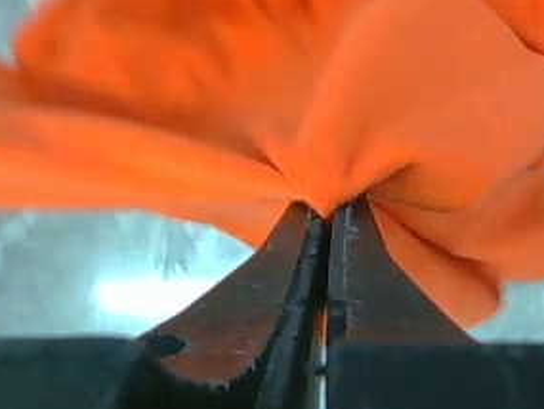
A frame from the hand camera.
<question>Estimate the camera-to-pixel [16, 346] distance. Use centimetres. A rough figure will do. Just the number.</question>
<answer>4</answer>
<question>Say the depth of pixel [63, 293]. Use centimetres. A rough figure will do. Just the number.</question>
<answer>48</answer>
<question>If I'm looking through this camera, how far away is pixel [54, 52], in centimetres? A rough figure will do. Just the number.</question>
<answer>42</answer>
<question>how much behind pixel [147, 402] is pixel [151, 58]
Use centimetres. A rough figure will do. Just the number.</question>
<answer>36</answer>
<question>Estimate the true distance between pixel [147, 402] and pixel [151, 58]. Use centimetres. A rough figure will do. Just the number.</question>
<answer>38</answer>
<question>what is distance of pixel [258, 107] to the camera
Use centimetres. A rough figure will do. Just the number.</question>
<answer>38</answer>
